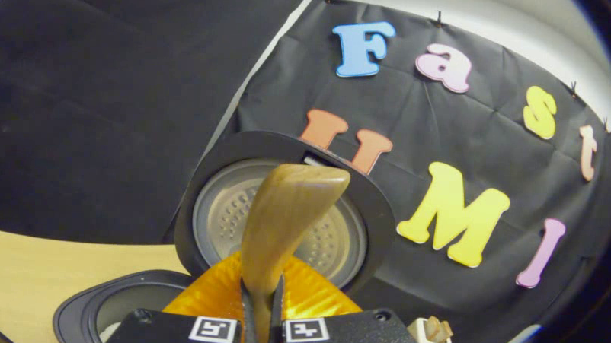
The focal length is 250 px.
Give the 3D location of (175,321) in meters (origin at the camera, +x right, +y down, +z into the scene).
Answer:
(-0.040, 0.060, 0.060)

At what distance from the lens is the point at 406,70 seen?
0.85 m

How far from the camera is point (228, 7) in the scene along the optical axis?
2.323ft

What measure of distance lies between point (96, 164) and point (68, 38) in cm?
56.2

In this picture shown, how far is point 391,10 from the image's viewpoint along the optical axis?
926 millimetres

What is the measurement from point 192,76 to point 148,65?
190 millimetres

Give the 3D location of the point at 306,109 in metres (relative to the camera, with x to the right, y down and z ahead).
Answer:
(0.009, -0.263, 0.903)

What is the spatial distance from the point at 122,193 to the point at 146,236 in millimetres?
230

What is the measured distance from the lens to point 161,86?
0.68m

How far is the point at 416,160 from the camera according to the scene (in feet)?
2.50

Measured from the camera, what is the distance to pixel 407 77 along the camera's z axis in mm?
841

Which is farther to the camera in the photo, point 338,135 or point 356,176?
point 338,135

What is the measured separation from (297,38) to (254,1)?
28.7cm

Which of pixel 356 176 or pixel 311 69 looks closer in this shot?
pixel 356 176

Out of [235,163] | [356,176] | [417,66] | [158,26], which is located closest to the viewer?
[356,176]

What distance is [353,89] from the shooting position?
34.72 inches

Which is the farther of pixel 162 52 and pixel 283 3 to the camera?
pixel 283 3

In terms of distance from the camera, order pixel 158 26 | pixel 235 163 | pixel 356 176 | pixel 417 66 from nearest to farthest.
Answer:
pixel 356 176 < pixel 235 163 < pixel 158 26 < pixel 417 66

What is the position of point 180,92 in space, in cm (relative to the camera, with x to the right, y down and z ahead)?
(-41.0, -30.3, 70.6)

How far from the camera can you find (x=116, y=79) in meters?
0.65

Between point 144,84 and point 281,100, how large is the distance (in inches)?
21.04

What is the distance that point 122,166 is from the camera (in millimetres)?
686

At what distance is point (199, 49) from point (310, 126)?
51.5 cm
